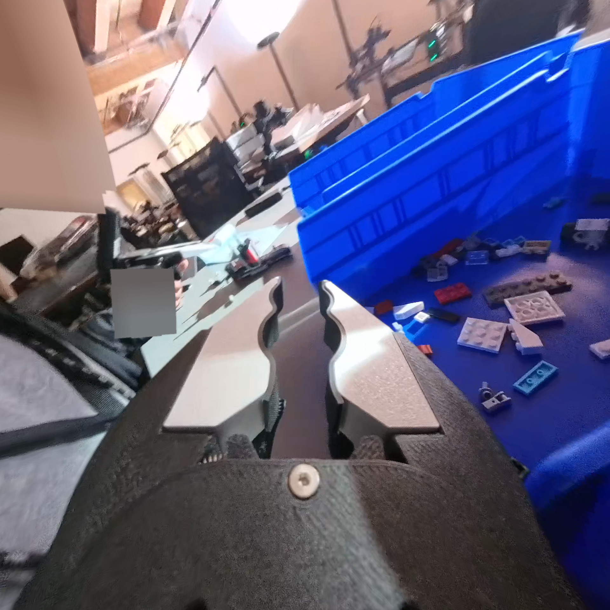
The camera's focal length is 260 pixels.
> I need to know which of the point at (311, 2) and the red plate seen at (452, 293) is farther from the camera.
The point at (311, 2) is the more distant one.
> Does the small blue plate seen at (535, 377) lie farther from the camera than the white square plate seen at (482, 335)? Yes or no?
no
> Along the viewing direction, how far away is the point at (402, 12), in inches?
Depth: 98.2 in.
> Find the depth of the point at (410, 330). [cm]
I'd estimate 21.2 cm.
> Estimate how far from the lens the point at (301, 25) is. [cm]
Around 349.9 cm.
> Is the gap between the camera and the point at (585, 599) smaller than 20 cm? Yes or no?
yes
